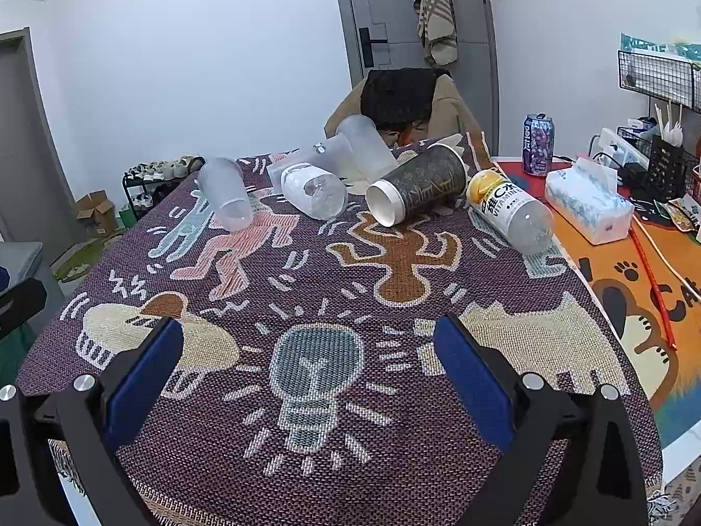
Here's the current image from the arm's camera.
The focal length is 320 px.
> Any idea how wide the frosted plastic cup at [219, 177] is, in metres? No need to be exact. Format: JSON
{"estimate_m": 0.06}
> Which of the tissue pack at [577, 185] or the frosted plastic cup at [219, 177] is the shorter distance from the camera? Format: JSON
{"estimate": "tissue pack"}
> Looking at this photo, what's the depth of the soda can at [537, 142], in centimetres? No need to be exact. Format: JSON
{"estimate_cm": 46}
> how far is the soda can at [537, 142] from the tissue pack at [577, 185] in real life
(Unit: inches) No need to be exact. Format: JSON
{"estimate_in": 6}
